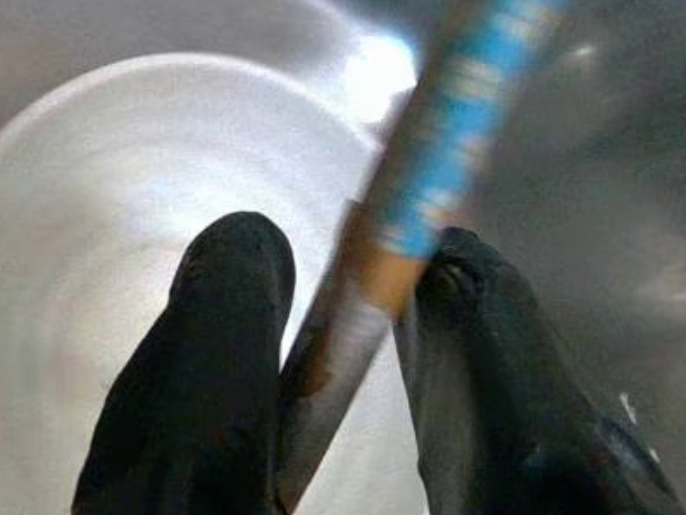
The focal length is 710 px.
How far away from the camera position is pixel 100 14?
22.2 centimetres

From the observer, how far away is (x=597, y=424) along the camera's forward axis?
66 millimetres

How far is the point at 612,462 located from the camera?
2.52 inches

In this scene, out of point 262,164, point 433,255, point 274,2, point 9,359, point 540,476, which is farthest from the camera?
point 274,2

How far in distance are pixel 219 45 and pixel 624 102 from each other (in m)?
0.17

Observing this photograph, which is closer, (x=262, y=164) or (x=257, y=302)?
(x=257, y=302)

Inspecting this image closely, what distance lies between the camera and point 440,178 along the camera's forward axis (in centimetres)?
7.3

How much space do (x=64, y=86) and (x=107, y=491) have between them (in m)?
0.17

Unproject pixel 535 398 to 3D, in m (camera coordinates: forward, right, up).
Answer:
(0.067, 0.018, -0.013)

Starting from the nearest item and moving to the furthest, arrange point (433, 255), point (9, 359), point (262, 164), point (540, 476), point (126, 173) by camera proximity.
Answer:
point (540, 476), point (433, 255), point (9, 359), point (126, 173), point (262, 164)

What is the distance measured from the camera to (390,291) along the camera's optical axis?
3.15 inches

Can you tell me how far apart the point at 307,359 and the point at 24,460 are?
11.4 cm

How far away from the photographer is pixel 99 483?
0.200 feet

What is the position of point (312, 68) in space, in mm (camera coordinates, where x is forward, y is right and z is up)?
(298, -13, 83)

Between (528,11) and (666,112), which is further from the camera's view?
(666,112)

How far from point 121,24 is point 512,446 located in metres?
0.21

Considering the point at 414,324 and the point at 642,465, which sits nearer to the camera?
the point at 642,465

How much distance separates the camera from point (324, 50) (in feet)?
1.00

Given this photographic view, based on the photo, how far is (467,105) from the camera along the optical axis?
70 mm

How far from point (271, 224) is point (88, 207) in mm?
128

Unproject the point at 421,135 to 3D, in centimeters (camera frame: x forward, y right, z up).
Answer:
(7.2, 0.8, 1.3)

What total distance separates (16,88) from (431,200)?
165 millimetres

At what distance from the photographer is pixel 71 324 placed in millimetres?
187
